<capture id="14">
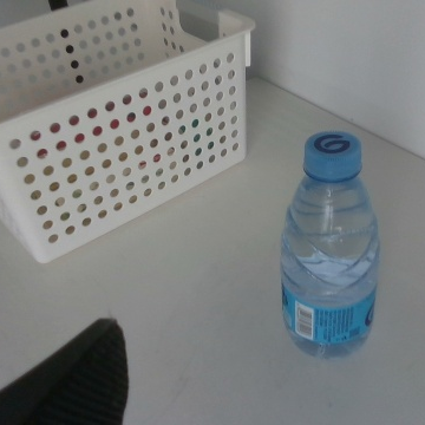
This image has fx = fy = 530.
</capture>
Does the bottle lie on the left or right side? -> Right
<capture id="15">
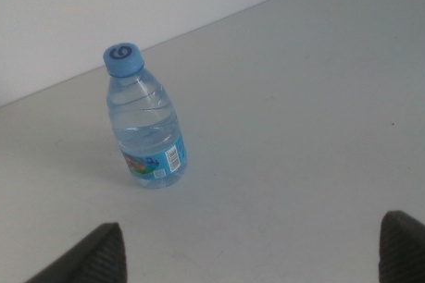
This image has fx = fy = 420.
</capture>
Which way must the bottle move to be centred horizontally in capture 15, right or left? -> Right
